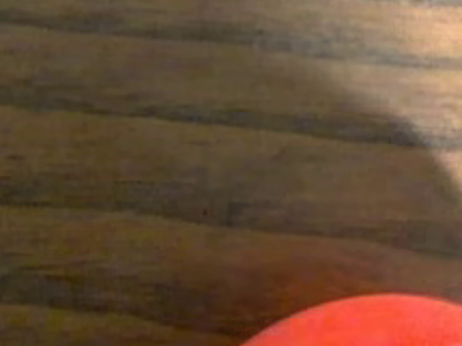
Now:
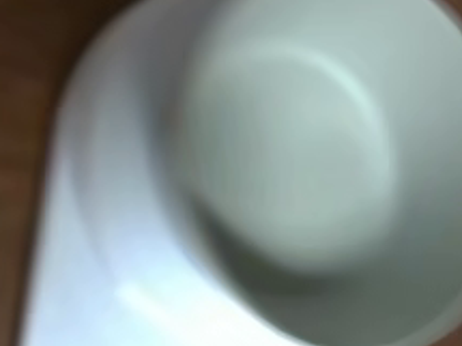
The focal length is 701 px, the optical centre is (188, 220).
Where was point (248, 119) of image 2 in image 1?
out of view
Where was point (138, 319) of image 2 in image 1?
out of view
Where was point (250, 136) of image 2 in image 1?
out of view
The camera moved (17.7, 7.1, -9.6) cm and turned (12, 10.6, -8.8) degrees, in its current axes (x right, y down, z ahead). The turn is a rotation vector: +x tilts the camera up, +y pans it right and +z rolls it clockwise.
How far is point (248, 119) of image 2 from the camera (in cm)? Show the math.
Match in image 1: out of view, so can't triangulate
Estimated depth ≈ 24.2 cm
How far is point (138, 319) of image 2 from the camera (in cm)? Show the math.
Match in image 1: out of view, so can't triangulate
Estimated depth ≈ 23.9 cm
